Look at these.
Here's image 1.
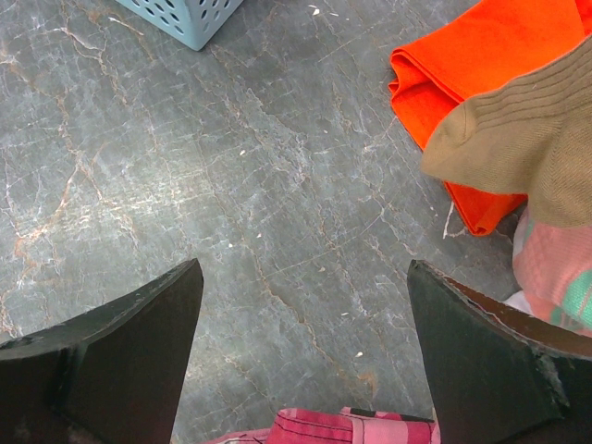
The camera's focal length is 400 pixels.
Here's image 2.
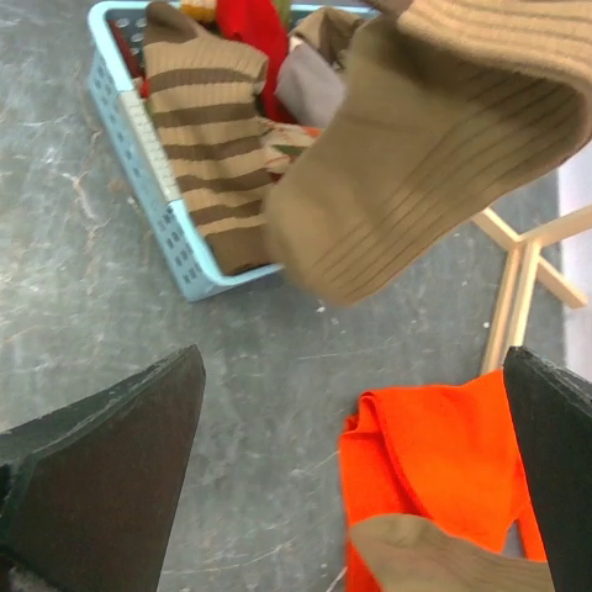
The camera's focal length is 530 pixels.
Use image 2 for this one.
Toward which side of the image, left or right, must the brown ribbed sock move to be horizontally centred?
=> right
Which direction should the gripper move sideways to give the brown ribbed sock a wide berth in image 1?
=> left
